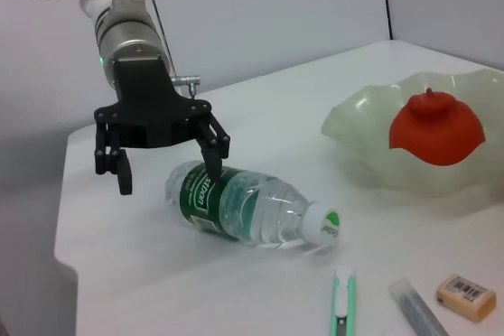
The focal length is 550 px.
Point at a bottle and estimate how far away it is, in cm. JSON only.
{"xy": [247, 210], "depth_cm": 46.1}
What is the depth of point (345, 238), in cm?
46.5
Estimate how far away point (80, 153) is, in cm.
79.2
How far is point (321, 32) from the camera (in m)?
0.997
